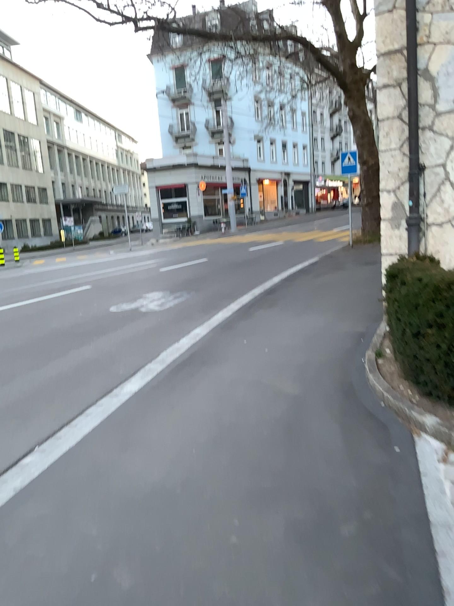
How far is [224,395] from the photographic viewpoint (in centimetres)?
432

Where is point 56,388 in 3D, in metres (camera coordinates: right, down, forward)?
(-1.67, 0.91, 4.95)

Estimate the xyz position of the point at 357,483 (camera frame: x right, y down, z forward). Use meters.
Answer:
(0.71, 1.01, 2.72)

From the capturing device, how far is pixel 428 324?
10.8 ft

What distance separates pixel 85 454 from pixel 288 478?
4.94ft

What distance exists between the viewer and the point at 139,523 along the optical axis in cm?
262

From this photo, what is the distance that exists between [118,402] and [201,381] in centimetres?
79

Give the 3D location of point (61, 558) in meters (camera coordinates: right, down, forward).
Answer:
(-0.79, 1.26, 2.41)

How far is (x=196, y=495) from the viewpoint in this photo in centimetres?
282

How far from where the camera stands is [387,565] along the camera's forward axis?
6.84ft

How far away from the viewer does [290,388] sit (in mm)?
4285

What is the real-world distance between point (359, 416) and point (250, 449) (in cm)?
84

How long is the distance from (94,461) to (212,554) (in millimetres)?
1378

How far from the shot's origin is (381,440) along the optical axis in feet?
10.4

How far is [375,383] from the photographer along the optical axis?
12.8 feet

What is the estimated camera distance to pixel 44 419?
4379 millimetres

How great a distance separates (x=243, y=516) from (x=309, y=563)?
0.49 metres
